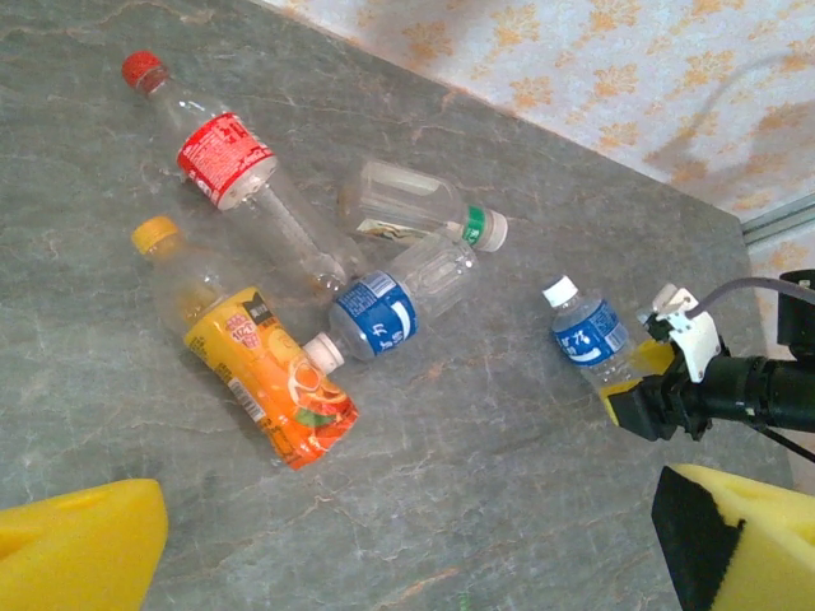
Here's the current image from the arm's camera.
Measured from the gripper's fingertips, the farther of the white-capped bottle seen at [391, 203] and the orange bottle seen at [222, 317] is the white-capped bottle.
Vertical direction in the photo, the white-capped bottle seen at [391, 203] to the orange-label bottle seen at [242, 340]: down.
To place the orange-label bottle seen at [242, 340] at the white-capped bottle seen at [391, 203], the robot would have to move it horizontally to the right in the image.
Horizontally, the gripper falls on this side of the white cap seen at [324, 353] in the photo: right
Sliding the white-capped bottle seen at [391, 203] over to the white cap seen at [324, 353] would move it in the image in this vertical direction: down.
